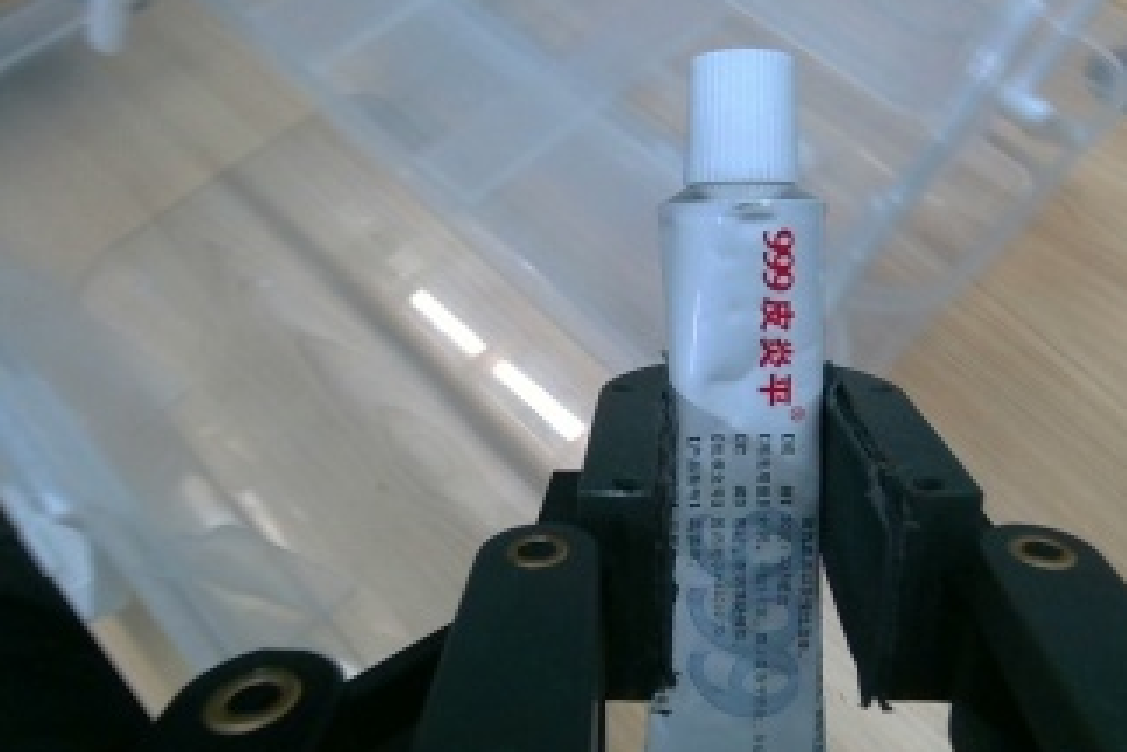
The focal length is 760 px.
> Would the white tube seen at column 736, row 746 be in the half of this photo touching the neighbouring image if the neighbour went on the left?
no
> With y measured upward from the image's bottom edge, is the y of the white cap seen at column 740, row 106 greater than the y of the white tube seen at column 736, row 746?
yes
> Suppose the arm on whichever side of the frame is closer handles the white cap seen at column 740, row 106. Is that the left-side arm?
no
